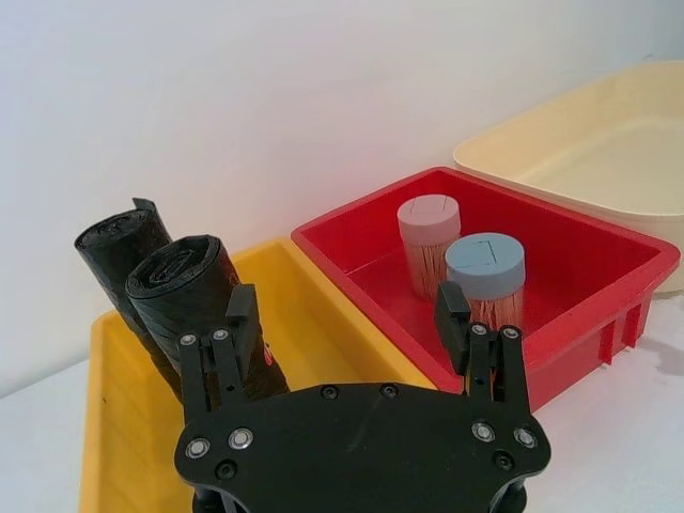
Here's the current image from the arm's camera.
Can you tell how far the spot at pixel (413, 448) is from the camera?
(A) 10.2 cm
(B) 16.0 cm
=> A
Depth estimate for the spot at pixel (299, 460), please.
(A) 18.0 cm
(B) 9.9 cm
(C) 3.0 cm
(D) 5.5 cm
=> B
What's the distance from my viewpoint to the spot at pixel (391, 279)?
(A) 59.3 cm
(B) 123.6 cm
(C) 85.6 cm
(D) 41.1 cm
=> D
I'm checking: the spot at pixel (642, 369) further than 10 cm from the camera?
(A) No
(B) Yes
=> B
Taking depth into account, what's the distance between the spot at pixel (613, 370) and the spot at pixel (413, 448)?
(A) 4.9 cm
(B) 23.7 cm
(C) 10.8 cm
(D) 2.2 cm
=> B
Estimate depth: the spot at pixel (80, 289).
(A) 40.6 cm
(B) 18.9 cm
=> A
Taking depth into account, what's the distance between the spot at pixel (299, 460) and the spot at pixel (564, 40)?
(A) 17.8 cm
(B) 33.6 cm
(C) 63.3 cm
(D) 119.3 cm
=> C
